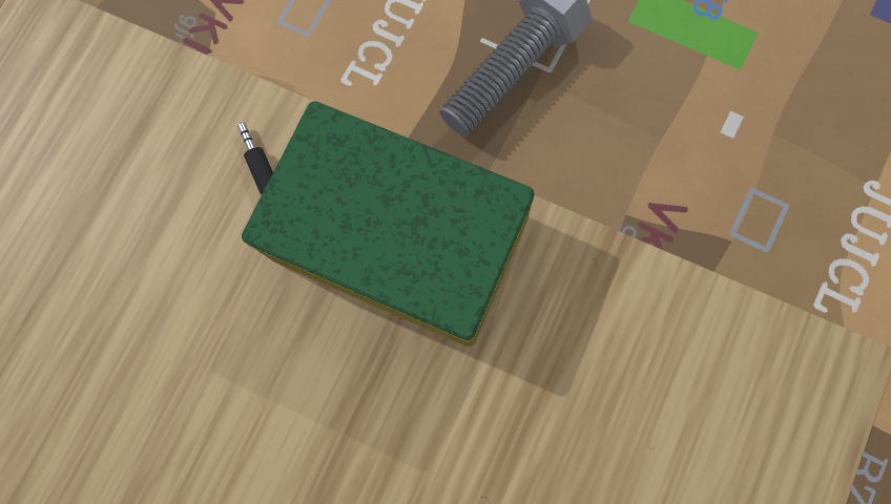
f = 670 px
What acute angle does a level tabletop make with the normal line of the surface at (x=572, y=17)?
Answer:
30 deg.
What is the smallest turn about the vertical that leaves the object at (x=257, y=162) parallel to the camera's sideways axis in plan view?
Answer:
65 deg.
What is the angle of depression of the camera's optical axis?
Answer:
78 deg.
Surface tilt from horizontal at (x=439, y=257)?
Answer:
0 deg.
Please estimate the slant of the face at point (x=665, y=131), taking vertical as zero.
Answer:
90 deg.
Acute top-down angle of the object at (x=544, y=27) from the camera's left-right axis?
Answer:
49 deg.
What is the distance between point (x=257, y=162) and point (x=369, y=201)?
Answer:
6 cm.
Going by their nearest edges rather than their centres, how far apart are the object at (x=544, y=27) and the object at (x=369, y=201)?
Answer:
2 cm.
